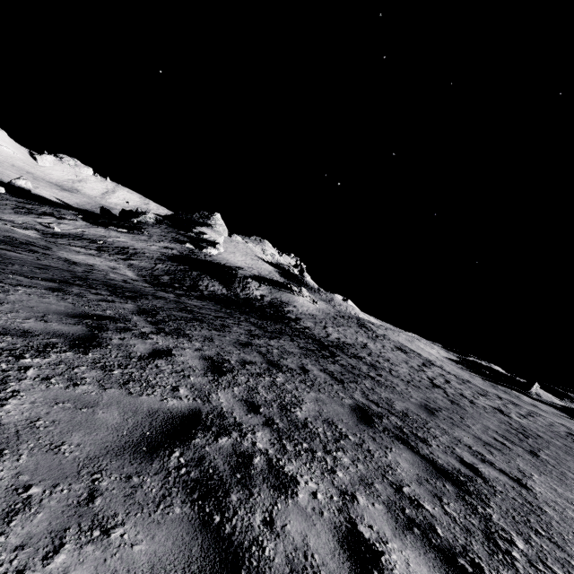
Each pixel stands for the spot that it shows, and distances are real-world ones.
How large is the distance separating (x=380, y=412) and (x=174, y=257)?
4079 cm

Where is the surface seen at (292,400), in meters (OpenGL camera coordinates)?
(0.10, -2.03, -5.14)

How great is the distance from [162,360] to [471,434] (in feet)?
26.3

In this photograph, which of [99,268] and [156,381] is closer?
[156,381]

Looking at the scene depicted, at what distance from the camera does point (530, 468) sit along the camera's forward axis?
6.54 m

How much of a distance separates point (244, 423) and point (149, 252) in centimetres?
3970

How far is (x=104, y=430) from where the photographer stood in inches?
98.9

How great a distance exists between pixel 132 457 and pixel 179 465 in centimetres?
38

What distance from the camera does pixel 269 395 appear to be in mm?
4941

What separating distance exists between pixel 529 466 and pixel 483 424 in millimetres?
3199

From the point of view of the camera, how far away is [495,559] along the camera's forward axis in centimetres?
278

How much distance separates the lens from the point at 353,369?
11.2m

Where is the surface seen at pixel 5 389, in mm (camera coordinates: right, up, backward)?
(-2516, -919, -2568)

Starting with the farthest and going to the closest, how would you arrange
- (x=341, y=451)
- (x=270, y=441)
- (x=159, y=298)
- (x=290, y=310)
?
1. (x=290, y=310)
2. (x=159, y=298)
3. (x=341, y=451)
4. (x=270, y=441)

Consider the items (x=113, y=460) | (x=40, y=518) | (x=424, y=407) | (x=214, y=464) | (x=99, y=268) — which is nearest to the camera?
(x=40, y=518)

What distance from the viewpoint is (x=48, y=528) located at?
1.56 m

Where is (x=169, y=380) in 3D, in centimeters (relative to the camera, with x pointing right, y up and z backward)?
(-166, -133, -407)

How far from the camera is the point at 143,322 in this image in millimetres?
6953

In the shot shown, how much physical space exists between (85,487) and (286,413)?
9.61 ft

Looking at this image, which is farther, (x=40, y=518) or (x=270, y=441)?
(x=270, y=441)

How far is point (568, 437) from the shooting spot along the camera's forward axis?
1466 cm

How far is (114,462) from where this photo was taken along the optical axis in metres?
2.20
